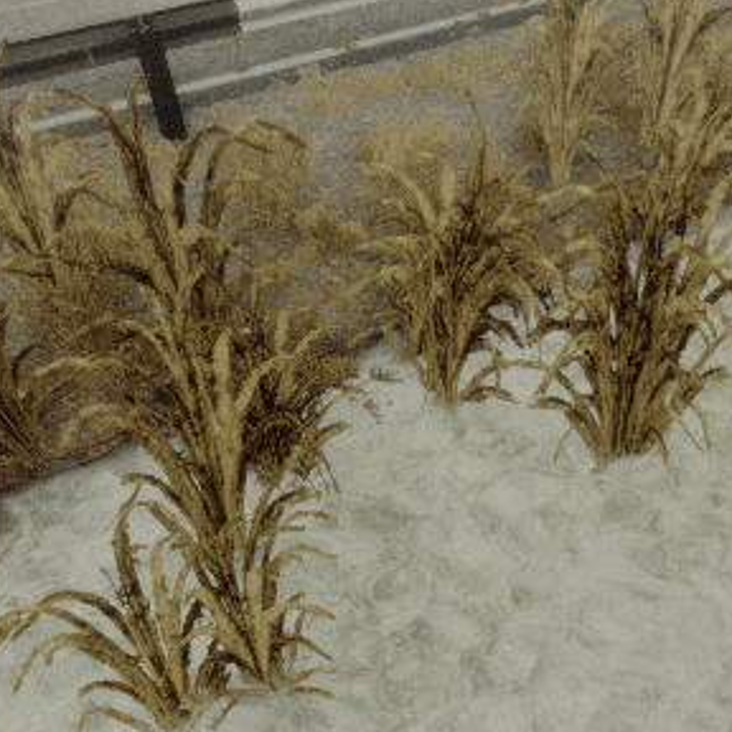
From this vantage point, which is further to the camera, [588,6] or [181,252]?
[588,6]

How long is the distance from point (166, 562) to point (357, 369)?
1.30 metres

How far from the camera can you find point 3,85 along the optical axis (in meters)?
6.17

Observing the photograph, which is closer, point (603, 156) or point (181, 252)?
point (181, 252)

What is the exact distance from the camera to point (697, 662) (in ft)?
11.0

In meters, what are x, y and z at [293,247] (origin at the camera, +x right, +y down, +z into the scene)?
(-0.45, -0.76, 5.13)

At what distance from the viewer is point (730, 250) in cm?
517

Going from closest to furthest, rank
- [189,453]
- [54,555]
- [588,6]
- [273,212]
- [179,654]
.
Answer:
[179,654] → [189,453] → [54,555] → [588,6] → [273,212]

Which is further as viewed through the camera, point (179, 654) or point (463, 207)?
point (463, 207)

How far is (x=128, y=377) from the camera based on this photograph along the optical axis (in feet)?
14.7

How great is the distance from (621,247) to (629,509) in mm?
1454

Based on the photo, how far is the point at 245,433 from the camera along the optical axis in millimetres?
3497

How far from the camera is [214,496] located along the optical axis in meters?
3.42

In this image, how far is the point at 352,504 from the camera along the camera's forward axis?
13.7ft

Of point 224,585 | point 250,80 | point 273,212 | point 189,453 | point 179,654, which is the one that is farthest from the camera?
point 250,80

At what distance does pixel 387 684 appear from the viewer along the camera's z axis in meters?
3.47

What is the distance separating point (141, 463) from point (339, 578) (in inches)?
47.2

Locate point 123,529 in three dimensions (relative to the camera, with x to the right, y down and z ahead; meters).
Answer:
(-0.73, 0.48, 2.56)

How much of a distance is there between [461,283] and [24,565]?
245 cm

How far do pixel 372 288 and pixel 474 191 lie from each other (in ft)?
5.69

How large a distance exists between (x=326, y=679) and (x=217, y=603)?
93cm

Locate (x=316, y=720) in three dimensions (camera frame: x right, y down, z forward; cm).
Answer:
(-19, 140, 339)

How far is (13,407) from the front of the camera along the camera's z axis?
12.6 ft
